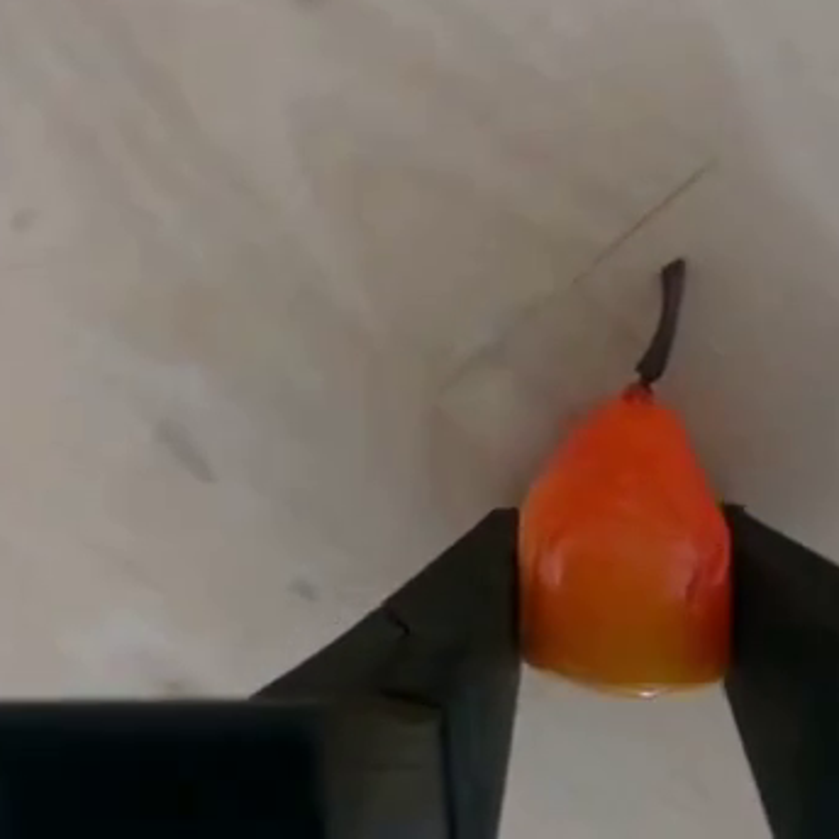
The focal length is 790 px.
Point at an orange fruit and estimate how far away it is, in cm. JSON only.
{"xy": [625, 542], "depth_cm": 8.7}
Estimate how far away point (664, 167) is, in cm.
9.4
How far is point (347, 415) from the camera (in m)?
0.11
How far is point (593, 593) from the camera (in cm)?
8.7
